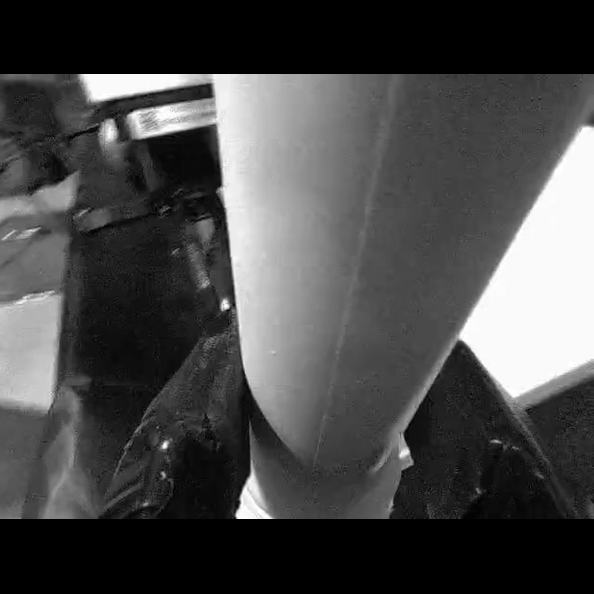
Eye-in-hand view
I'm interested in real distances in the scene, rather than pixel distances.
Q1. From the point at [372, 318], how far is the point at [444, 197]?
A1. 0.8 inches

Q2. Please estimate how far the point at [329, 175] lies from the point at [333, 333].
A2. 1.0 inches

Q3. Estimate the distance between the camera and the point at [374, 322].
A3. 2.1 inches

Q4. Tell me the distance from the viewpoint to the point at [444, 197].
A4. 1.7 inches

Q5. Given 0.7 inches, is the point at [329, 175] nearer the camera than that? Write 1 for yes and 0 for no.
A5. 0

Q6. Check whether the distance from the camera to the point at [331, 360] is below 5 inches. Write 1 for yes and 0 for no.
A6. 1

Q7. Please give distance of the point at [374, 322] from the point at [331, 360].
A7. 0.4 inches

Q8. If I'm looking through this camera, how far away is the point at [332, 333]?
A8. 2.2 inches

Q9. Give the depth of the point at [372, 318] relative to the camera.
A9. 2.1 inches

